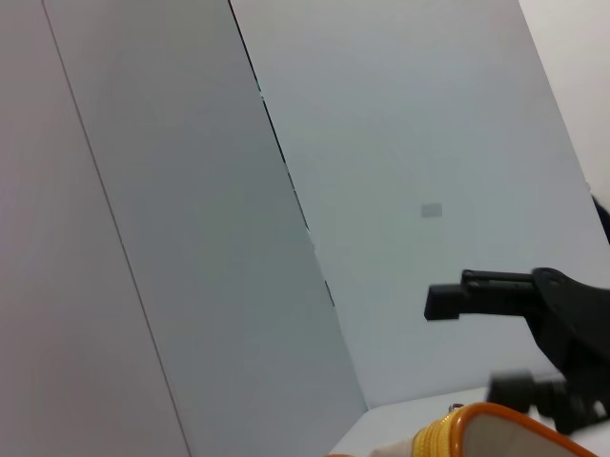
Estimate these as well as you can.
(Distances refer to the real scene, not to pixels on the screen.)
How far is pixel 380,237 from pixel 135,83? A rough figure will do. The 3D distance between pixel 380,237 and pixel 135,83 comes to 43 centimetres.
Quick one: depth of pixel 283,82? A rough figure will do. The estimated depth of pixel 283,82 from the camera is 95 centimetres.
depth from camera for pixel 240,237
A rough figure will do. Seen from the camera, pixel 240,237 lies at a depth of 79 centimetres.
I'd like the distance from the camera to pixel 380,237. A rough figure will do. Pixel 380,237 appears at a camera distance of 91 centimetres.
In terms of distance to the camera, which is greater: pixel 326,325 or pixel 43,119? Comparing how far pixel 326,325 and pixel 43,119 are from the camera, the farther is pixel 326,325.
